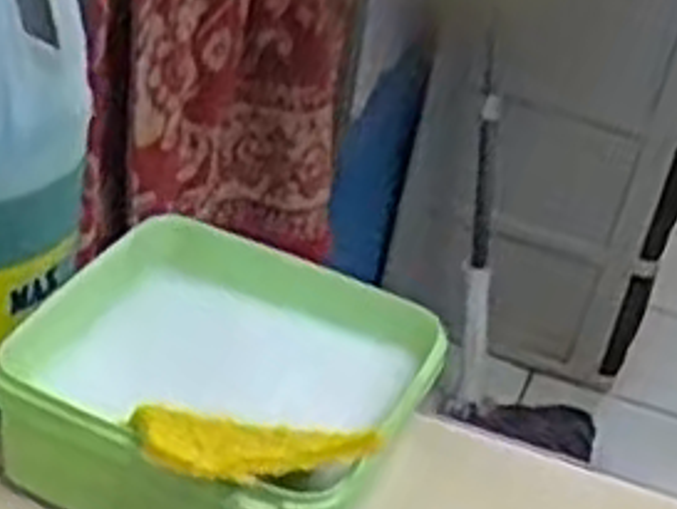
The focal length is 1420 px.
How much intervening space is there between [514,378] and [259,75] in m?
1.362

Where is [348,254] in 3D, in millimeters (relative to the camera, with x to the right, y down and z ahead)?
(17, 0, 2526)

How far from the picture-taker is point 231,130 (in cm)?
159.0

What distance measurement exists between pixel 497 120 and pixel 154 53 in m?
1.394

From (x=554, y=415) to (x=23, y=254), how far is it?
2.146 metres

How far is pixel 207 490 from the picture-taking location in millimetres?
666

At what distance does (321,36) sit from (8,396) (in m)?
1.050

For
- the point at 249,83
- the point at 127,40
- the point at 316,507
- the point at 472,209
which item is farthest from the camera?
the point at 472,209

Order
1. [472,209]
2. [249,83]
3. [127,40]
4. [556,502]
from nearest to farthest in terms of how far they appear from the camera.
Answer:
[556,502] → [127,40] → [249,83] → [472,209]

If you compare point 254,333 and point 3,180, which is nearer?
point 3,180

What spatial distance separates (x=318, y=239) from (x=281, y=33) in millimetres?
270

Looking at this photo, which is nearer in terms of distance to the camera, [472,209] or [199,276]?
[199,276]

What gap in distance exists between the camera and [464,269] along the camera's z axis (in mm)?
2788

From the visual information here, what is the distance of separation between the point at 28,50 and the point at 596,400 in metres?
2.192

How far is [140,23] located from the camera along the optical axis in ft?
3.844

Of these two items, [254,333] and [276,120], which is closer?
[254,333]

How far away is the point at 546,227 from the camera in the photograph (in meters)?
2.842

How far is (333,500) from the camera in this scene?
67.2cm

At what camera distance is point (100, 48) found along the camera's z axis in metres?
1.125

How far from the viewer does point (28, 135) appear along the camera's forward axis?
717 millimetres

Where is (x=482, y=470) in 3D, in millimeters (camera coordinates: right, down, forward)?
(82, 124, 821)

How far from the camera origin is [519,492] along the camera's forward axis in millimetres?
814

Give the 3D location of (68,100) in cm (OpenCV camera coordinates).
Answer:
(-15.0, -8.6, 78.8)
